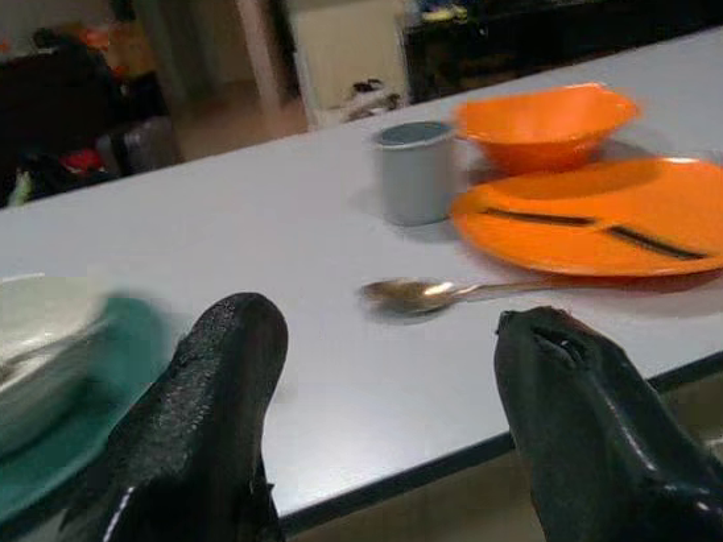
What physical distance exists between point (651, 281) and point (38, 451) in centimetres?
39.8

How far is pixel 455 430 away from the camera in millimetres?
288

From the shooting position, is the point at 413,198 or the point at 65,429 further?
the point at 413,198

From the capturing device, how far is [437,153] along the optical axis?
0.471 metres

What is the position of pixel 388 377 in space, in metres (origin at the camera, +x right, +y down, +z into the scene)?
(0.016, 0.066, 0.332)

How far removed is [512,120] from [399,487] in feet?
1.583

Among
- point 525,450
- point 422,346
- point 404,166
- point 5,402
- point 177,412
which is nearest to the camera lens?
point 177,412

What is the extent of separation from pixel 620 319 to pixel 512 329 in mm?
288

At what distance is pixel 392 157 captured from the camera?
467mm

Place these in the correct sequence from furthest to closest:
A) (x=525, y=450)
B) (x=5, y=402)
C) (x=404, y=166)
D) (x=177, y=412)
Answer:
(x=404, y=166)
(x=5, y=402)
(x=525, y=450)
(x=177, y=412)

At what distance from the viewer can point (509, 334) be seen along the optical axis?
94 mm

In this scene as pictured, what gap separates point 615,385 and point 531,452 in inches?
0.83

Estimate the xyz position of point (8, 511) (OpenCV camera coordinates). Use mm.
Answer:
(-170, 116, 253)

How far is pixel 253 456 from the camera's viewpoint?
75 mm

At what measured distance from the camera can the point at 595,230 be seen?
1.446 ft

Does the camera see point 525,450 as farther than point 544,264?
No

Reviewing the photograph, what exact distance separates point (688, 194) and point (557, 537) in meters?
0.470

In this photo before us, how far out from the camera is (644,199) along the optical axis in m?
0.470

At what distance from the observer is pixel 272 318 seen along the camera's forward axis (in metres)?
0.090

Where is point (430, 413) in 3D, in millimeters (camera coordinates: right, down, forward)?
(38, 80, 302)

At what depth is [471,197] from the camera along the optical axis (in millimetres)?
506

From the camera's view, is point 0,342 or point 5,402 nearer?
point 5,402
